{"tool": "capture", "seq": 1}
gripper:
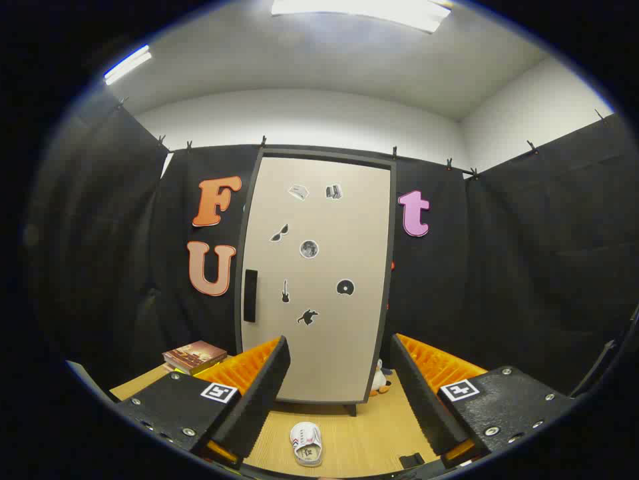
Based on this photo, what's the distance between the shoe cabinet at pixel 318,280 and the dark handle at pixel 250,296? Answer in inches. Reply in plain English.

~6.6 in

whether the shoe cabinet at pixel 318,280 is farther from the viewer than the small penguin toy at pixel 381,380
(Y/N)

N

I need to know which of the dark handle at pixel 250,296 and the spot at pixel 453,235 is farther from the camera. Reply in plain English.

Probably the spot at pixel 453,235.

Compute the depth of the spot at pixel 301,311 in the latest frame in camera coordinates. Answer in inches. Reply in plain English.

Approximately 19.3 in.

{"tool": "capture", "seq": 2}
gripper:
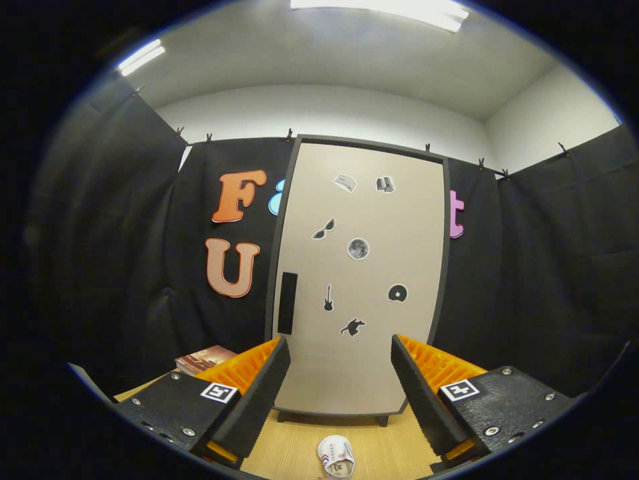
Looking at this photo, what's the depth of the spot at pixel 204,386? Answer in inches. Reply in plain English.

Approximately 2.7 in.

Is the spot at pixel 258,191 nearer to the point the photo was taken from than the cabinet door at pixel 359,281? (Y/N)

N

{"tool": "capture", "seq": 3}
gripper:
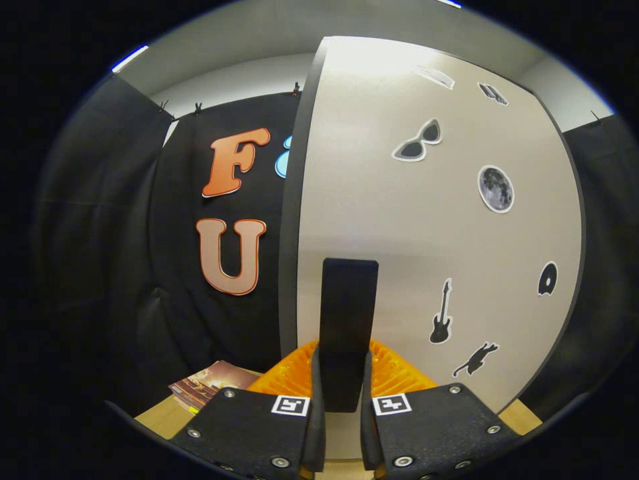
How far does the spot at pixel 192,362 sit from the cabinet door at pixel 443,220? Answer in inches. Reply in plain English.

Roughly 41.3 in.

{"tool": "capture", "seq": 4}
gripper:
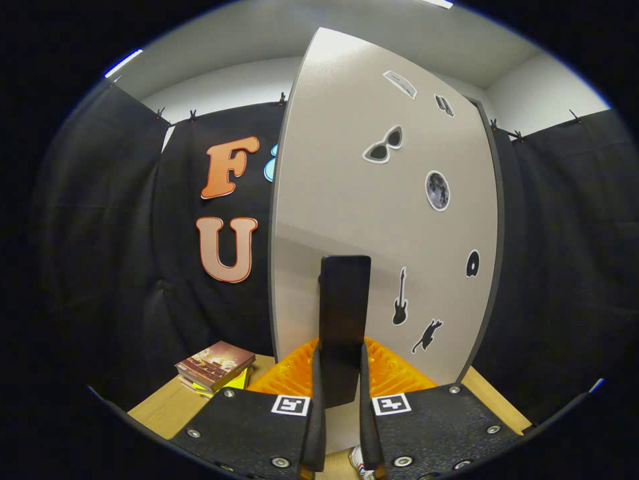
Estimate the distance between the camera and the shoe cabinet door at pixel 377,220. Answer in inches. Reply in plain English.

The shoe cabinet door at pixel 377,220 sits about 6.9 in away.

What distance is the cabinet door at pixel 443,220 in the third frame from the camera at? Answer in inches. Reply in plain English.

5.6 in.

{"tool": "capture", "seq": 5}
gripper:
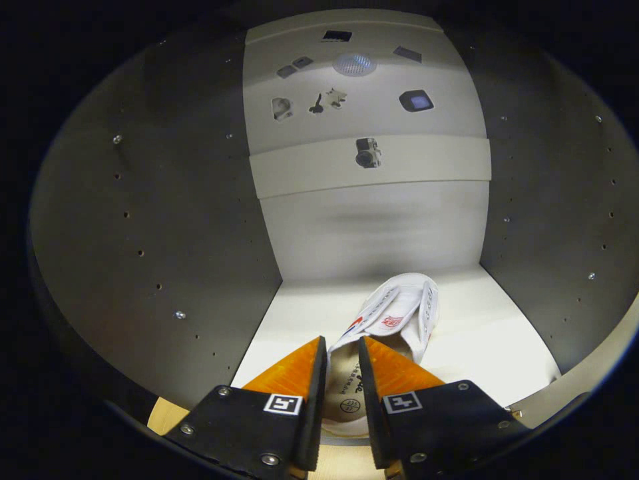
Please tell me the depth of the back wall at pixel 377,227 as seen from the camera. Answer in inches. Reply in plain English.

11.2 in from the camera.

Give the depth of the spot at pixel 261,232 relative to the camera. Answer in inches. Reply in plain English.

It's roughly 11.9 in from the lens.

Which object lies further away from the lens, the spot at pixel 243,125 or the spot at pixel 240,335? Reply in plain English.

Farther: the spot at pixel 243,125

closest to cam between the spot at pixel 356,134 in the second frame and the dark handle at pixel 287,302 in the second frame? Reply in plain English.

The dark handle at pixel 287,302 in the second frame, I think.

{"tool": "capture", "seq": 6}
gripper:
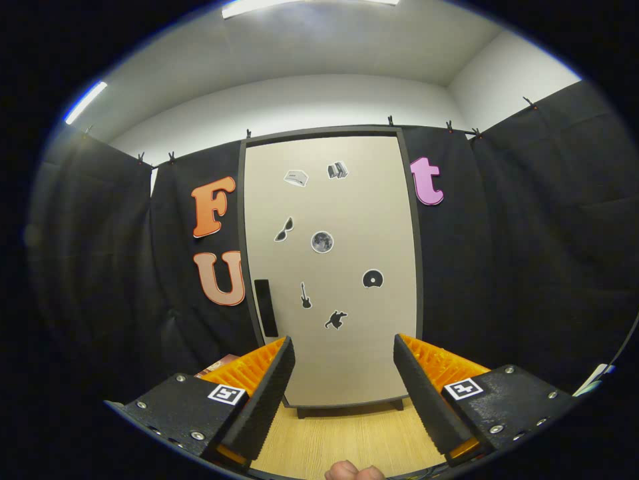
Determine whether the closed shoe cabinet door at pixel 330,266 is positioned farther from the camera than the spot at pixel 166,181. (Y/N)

N

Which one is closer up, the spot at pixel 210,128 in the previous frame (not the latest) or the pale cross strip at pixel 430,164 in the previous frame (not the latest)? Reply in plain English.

The spot at pixel 210,128 in the previous frame (not the latest) is closer to the camera.

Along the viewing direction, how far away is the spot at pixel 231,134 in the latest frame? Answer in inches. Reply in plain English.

It's roughly 48.1 in from the lens.

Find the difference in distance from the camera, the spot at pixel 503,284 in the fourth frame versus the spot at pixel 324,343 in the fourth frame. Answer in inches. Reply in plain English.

Close to 21.8 in.

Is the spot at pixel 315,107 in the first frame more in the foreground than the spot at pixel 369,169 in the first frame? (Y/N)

N

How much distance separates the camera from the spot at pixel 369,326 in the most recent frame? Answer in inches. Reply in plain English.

It's about 17.5 in away.

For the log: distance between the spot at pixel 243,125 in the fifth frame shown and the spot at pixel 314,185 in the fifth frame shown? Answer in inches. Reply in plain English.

Somewhere around 5.9 in.

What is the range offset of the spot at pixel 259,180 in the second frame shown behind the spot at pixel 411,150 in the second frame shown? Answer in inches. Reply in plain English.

Estimated 23.4 in.

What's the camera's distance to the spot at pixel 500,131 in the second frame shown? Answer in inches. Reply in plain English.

49.9 in.

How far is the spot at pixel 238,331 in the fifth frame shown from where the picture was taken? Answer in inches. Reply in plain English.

About 8.4 in.

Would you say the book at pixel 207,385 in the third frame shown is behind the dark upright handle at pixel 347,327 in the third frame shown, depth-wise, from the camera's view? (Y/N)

Y

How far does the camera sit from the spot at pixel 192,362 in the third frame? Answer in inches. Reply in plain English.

26.8 in or so.

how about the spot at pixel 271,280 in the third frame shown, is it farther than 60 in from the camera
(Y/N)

N

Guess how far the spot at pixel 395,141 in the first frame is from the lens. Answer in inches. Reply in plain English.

Roughly 61.2 in.

